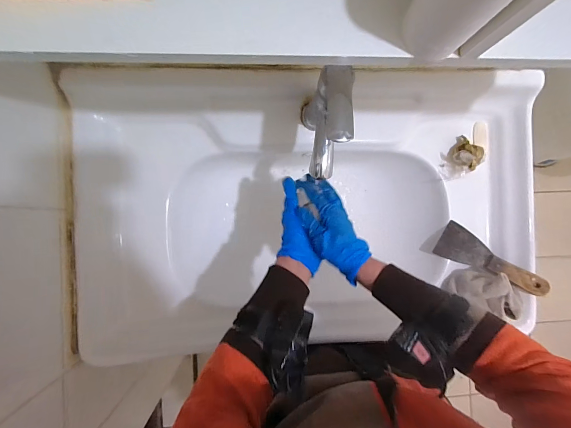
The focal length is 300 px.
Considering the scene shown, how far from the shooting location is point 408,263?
0.651m

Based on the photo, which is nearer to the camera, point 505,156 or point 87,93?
point 87,93

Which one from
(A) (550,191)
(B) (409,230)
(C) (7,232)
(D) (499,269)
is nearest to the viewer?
(C) (7,232)

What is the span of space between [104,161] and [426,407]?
58.3cm

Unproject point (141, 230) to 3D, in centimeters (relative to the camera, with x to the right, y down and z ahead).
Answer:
(-26.4, 3.1, 55.7)

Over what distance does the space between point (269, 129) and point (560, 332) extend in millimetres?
2089

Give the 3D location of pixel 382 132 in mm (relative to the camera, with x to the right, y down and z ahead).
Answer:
(186, -156, 578)

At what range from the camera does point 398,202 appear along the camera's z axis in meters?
0.656

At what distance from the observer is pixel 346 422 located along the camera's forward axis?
0.298 meters

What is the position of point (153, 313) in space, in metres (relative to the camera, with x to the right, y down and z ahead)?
(-0.239, 0.180, 0.550)

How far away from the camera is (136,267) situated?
1.809 ft

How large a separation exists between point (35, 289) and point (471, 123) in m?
0.789

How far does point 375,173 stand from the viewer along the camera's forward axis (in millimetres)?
665

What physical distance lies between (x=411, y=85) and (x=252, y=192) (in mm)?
376

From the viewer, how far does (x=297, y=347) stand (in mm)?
347

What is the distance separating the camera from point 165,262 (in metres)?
0.567

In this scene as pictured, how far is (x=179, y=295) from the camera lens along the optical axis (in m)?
0.573

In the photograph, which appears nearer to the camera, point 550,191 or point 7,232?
point 7,232

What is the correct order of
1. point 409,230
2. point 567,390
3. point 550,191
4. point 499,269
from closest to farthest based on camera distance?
1. point 567,390
2. point 499,269
3. point 409,230
4. point 550,191

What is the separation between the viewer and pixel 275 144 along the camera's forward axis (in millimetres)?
560

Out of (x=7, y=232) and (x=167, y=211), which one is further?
(x=167, y=211)

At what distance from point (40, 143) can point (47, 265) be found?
0.589ft
